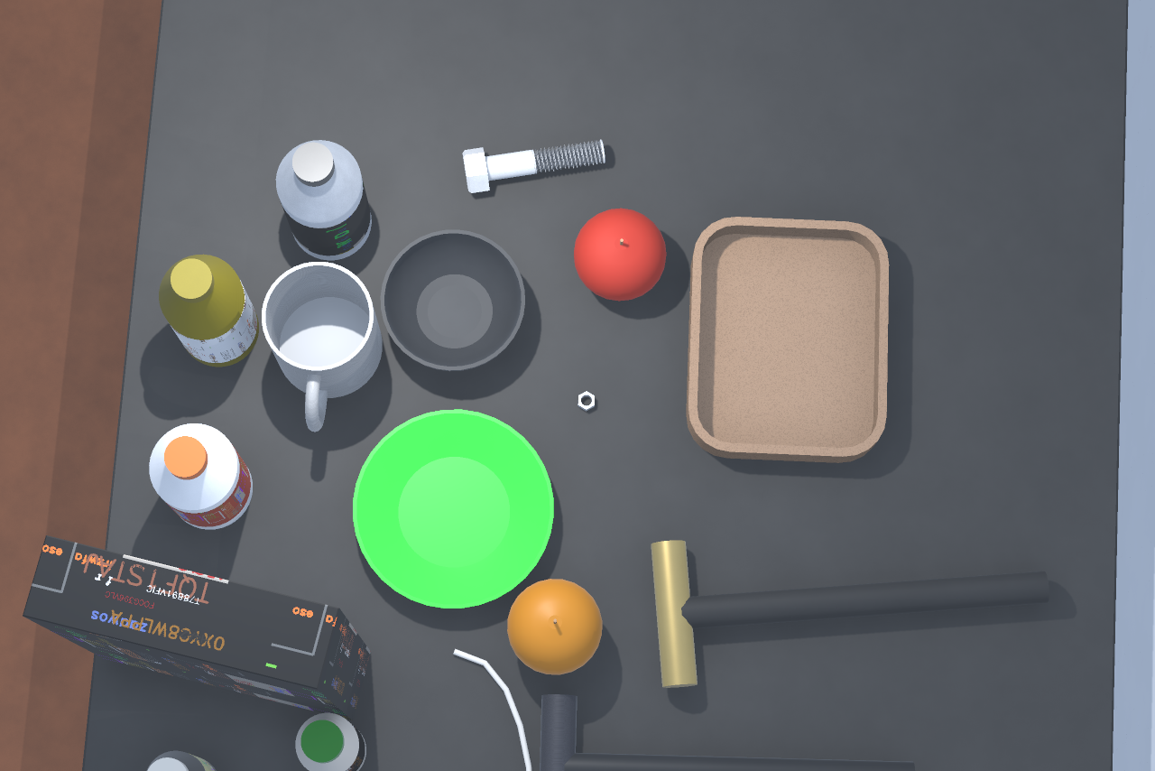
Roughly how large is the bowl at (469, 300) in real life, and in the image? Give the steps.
Physical span ≈ 11.2 cm
Edges: (381, 300), (524, 300)
Apparent span = 524 − 381 = 143 px
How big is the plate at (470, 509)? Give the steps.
Physical span ≈ 15.4 cm
Edges: (353, 509), (553, 509)
Apparent span = 553 − 353 = 200 px
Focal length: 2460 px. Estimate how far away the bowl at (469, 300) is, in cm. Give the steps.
Depth = focal length × physical span / apparent span = 2460 × 11.2 / 143 = 192.7 cm
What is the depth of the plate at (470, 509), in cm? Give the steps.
Depth = focal length × physical span / apparent span = 2460 × 15.4 / 200 = 189.4 cm
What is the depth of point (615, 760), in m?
1.853
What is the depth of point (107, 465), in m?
2.647
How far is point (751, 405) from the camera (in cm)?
193.0
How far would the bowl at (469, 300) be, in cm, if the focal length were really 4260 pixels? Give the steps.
Depth = focal length × physical span / apparent span = 4260 × 11.2 / 143 = 333.7 cm
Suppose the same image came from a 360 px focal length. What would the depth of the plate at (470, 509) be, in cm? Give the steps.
Depth = focal length × physical span / apparent span = 360 × 15.4 / 200 = 27.7 cm
